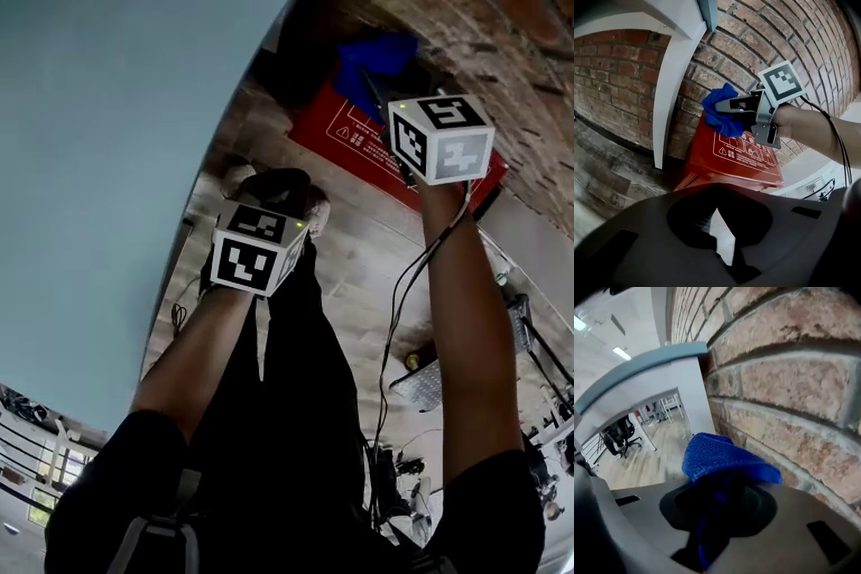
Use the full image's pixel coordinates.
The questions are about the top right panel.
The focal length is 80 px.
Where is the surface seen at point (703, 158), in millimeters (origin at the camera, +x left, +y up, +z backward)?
(25, -26, -145)

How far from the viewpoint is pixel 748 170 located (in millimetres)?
193

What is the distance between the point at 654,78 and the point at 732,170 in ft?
1.201

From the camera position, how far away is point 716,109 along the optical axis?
19.4 centimetres

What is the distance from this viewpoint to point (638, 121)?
32.0cm

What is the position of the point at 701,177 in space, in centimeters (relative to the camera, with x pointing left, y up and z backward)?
(3.6, -8.0, -19.0)

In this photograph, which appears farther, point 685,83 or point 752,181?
point 685,83

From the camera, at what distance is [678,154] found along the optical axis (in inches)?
20.23

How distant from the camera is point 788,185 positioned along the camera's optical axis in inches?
23.38

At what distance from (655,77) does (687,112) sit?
6.87 inches

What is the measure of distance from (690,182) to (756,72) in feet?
1.277

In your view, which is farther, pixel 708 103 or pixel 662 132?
pixel 662 132

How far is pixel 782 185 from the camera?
0.817 ft

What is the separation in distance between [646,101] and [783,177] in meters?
1.104

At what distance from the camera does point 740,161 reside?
194 mm

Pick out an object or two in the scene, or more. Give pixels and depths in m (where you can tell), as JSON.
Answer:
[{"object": "brick wall", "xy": [790, 50]}, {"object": "fire extinguisher box", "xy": [734, 162], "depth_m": 0.181}]

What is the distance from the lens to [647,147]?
46.6cm
